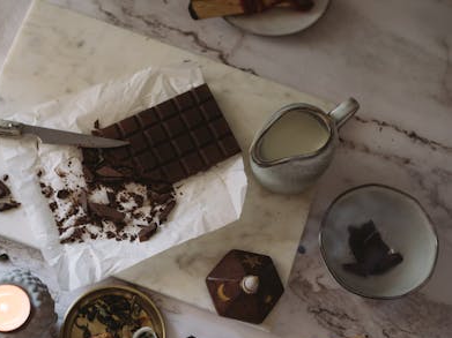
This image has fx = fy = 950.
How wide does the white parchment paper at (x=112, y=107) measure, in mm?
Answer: Maybe 239 mm.
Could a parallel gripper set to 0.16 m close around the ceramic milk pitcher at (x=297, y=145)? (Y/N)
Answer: Y
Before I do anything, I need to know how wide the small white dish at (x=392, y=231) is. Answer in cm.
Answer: 12.1 cm
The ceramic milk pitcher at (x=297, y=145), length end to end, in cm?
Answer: Around 12.1 cm, longest side.
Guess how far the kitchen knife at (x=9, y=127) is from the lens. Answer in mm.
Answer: The depth is 940 mm.
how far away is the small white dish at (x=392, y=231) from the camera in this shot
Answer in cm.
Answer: Looks like 94.7 cm.
